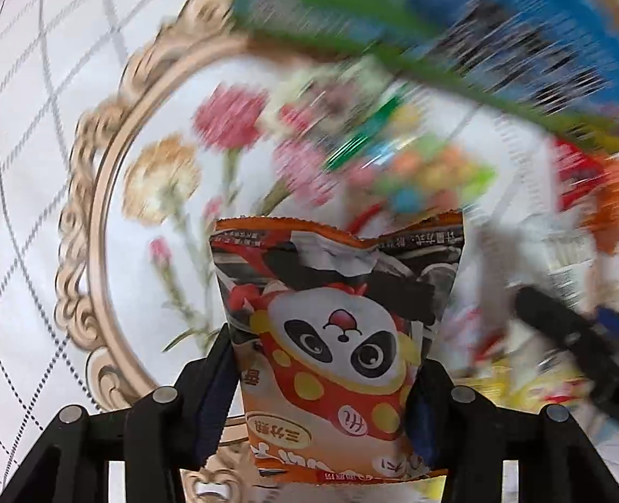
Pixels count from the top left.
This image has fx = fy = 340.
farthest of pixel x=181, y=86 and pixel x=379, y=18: pixel x=181, y=86
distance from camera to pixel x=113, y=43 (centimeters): 16.5
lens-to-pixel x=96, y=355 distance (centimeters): 16.7
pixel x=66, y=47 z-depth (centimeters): 15.8
